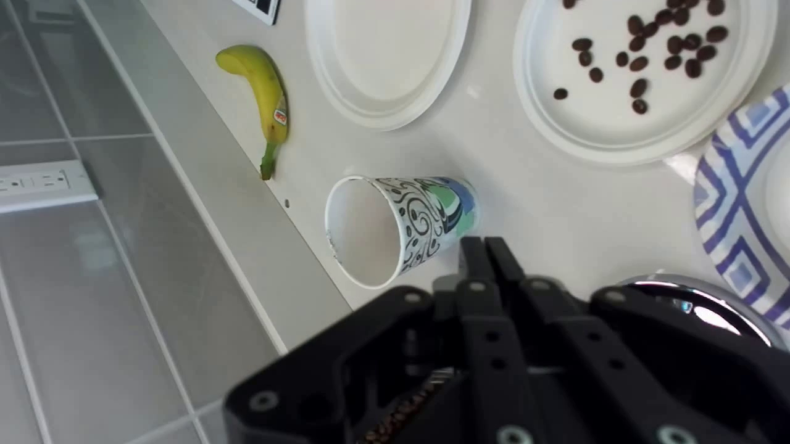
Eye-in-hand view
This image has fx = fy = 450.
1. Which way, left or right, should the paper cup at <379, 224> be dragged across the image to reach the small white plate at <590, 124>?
right
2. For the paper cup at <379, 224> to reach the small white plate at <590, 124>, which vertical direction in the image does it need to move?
up
